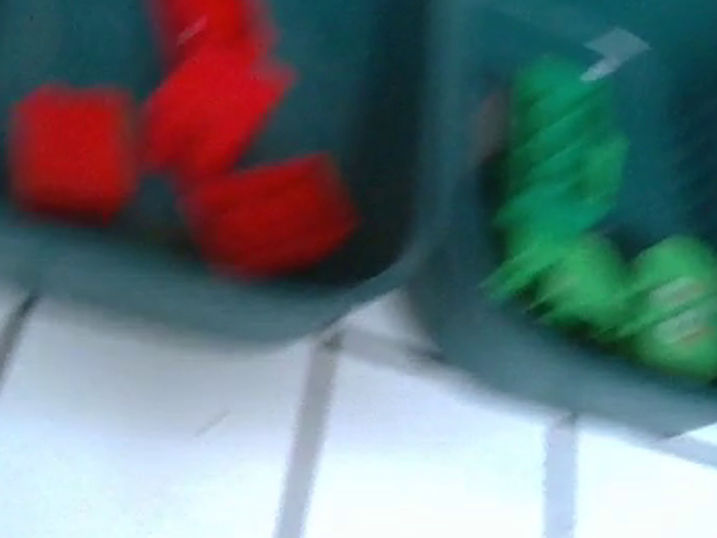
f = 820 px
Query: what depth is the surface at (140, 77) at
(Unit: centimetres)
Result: 31.1cm
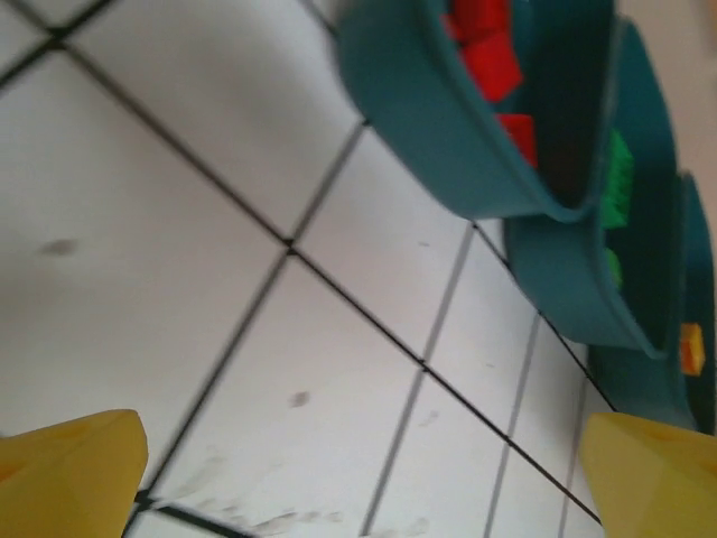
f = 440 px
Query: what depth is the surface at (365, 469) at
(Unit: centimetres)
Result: 19.8cm
